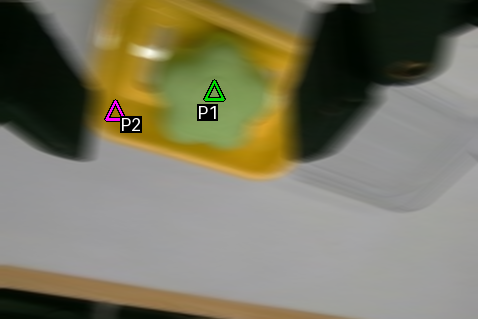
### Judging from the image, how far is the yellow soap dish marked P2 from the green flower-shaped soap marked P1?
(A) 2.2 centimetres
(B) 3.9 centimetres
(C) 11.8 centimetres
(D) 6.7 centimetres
D

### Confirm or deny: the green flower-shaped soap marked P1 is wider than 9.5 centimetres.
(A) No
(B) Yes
A

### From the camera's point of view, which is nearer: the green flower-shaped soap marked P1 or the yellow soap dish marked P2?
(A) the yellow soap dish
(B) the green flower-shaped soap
B

